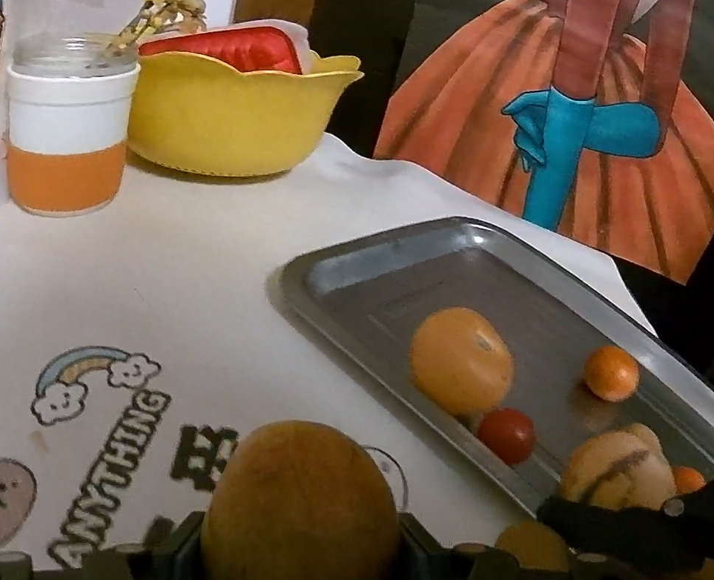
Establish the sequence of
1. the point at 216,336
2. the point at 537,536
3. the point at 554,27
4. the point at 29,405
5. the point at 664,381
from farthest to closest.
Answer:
the point at 554,27, the point at 664,381, the point at 216,336, the point at 29,405, the point at 537,536

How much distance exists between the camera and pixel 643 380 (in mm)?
313

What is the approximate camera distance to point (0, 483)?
0.477 feet

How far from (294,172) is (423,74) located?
1.201 ft

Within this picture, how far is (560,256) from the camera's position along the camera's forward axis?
48.1cm

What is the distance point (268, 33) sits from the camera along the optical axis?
0.36 metres

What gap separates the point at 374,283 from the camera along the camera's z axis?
323 millimetres

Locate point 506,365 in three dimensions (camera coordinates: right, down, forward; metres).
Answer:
(0.066, 0.031, 0.235)

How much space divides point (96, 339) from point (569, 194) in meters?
0.76

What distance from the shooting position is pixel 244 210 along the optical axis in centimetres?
37.6

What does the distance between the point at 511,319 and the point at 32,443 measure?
10.60 inches

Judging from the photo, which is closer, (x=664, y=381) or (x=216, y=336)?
(x=216, y=336)

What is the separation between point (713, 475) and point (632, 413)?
0.213ft

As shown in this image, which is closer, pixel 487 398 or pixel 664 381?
pixel 487 398

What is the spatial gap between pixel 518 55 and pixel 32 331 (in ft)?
2.35

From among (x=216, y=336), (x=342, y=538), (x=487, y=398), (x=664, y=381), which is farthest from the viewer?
(x=664, y=381)

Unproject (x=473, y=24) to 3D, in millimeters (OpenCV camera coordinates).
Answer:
(166, -375, 694)

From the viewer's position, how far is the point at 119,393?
19.8cm

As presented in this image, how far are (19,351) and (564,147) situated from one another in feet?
2.53

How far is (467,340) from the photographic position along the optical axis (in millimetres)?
231

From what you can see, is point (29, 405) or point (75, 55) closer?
point (29, 405)

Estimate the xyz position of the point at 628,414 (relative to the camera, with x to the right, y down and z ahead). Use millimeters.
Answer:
(157, 64, 281)

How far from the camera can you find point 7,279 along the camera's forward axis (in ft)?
0.79
